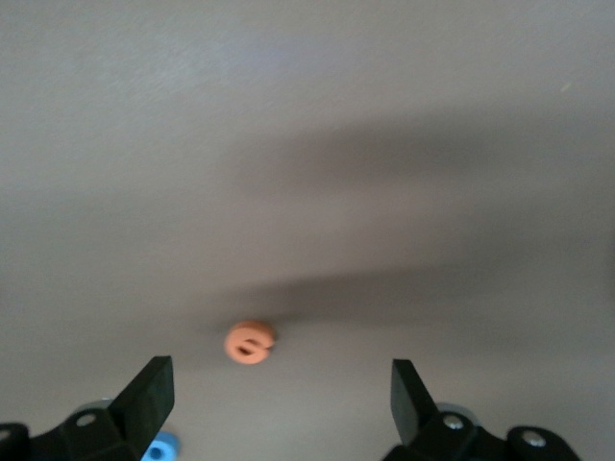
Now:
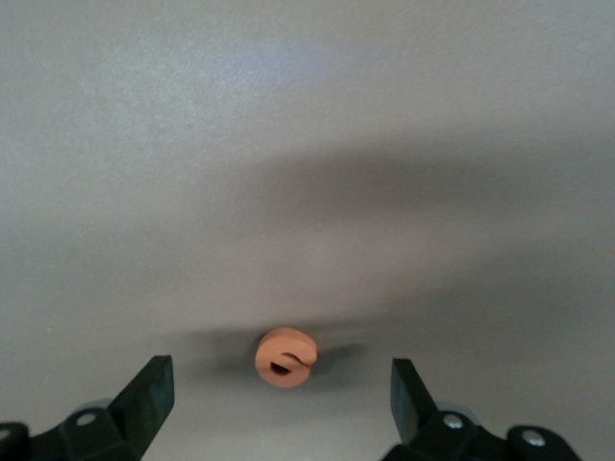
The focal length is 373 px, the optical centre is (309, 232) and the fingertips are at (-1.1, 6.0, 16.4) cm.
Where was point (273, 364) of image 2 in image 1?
[239, 348]
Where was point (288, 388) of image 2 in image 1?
[251, 364]
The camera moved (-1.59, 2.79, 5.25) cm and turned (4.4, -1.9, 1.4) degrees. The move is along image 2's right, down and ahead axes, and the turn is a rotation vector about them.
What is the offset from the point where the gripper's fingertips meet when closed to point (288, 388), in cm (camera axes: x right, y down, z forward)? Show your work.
In image 1: (251, 364)
Lens distortion: small
With the camera's turn undone = (251, 364) rotated by (-4.4, 1.9, -1.4) degrees = (266, 398)
Parallax in x = 266 - 288 = -22 px
Pixels from centre = 266 - 309 = -43 px
Depth = (focal length · move right - pixels from centre · move ahead) / parallax = (373 · (-1.59) - (-43) · 5.25) / (-22) = (-593.07 - (-225.75)) / (-22) = -367.32 / (-22) = 16.7 cm
Right of the camera = (x - centre x) · depth / focal length = (288 - 309) · 16.7 / 373 = -0.9 cm
Down from the camera = (y - centre y) · depth / focal length = (388 - 232) · 16.7 / 373 = 7.0 cm
From the fingertips = (right, down, depth) - fingertips = (-0.9, 7.0, 16.7) - (-1.1, 6.0, 16.4) = (0.2, 1.0, 0.3) cm
Would the fingertips close on that exact spot? maybe
